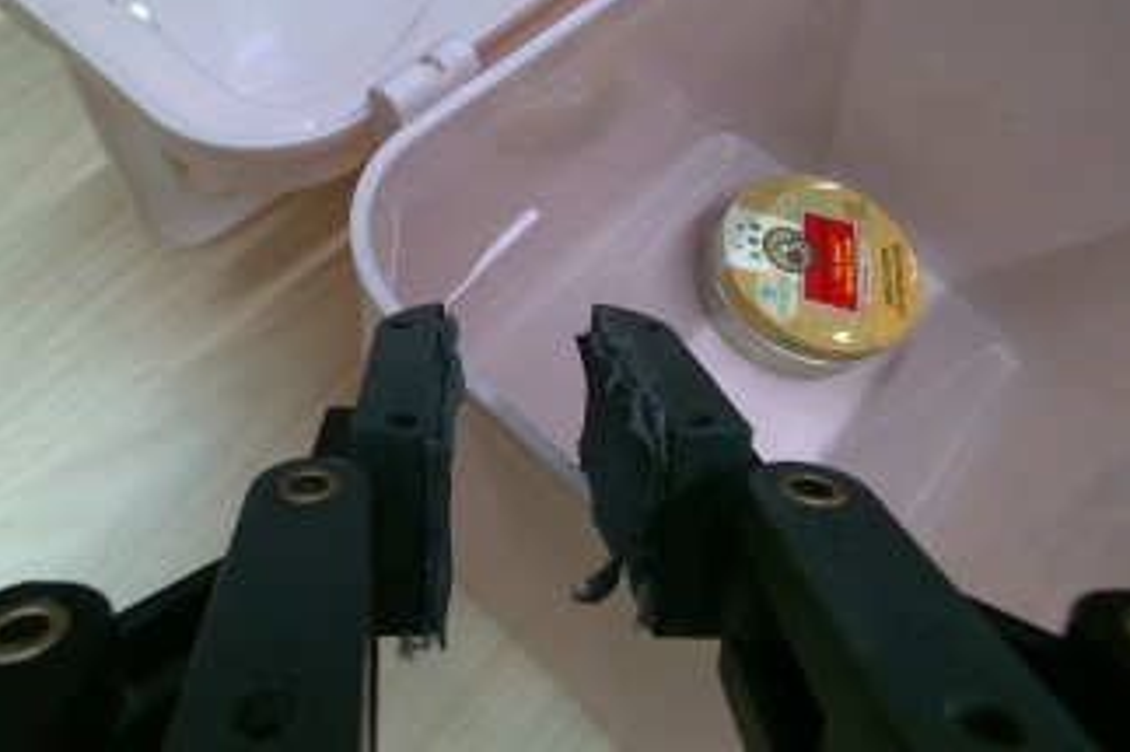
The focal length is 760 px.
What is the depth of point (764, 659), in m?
0.07
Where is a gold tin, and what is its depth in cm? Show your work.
Location: (806, 285)
Edges: (715, 231), (906, 327)
Size in the image = √((906 - 715)² + (327 - 231)²) = 214 px
Real size ≈ 6.8 cm
Depth = focal length × real size / size in the image = 760 × 6.8 / 214 = 24.1 cm
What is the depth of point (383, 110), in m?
0.13
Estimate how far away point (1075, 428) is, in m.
0.26
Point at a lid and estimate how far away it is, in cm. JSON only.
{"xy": [239, 15], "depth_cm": 18.0}
